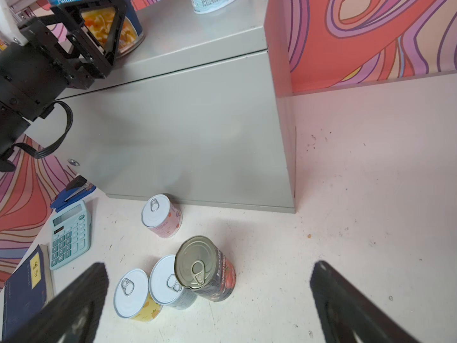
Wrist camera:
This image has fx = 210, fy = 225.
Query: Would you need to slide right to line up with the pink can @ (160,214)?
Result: No.
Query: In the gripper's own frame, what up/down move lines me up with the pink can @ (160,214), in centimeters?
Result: Down 24 cm.
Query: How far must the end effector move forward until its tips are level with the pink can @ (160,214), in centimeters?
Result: Around 30 cm.
